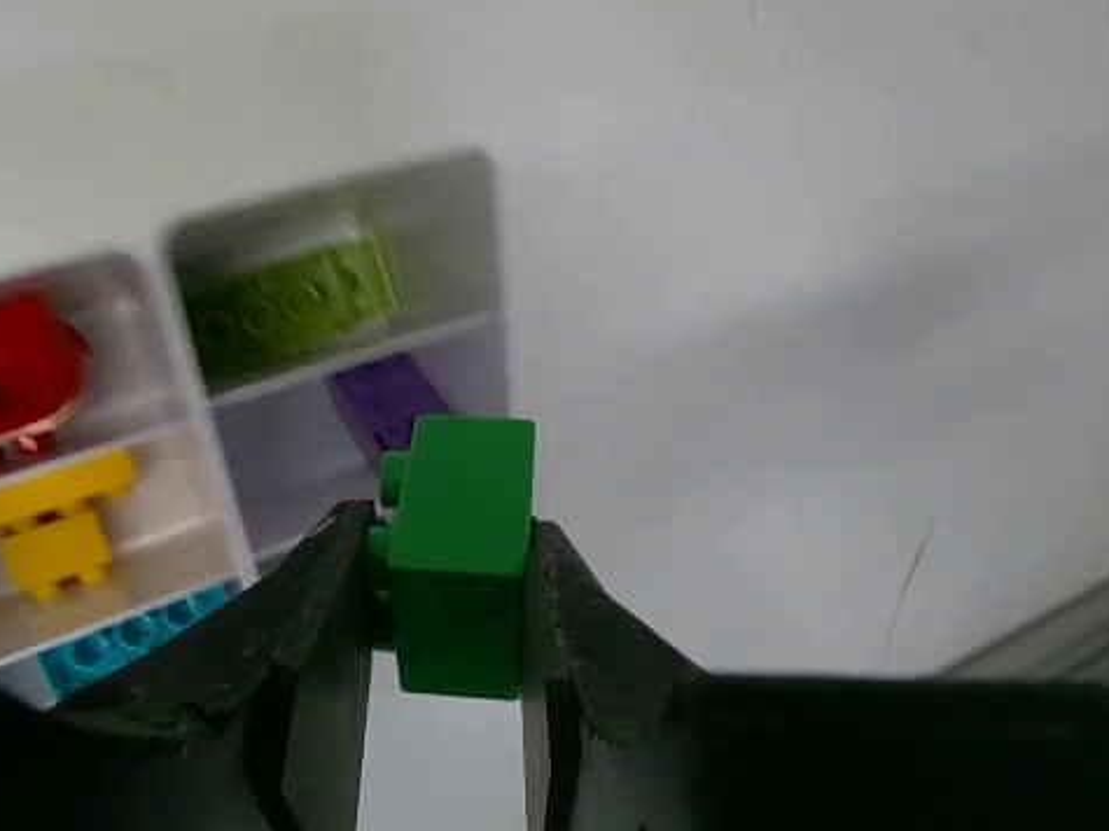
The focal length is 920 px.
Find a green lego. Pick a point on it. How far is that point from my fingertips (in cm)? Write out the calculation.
Where the fingertips would meet: pixel (448, 533), depth ≈ 14.9 cm
Green lego: pixel (451, 552), depth ≈ 12.1 cm
Forward = object depth - fingertip depth = 12.1 - 14.9 = -2.8 cm
Right of the fingertips ≈ 0.2 cm
Down from the fingertips ≈ -0.1 cm
Total distance = √(forward² + right² + down²) = √((-2.8)² + 0.2² + (-0.1)²) = 2.8 cm
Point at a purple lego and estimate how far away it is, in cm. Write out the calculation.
Location: (379, 397)
Opposite edges: (346, 426), (426, 378)
Apparent span = √((426 - 346)² + (426 - 378)²) = 93 px
Physical span ≈ 3.6 cm
Distance = focal length × physical span / apparent span = 920 × 3.6 / 93 = 35.6 cm
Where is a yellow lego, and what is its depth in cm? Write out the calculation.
Location: (68, 549)
Opposite edges: (45, 524), (65, 579)
Apparent span = √((65 - 45)² + (579 - 524)²) = 59 px
Physical span ≈ 2.0 cm
Distance = focal length × physical span / apparent span = 920 × 2.0 / 59 = 31.2 cm
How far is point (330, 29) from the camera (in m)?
0.365
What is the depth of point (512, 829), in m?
0.421
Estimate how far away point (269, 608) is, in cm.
10.0
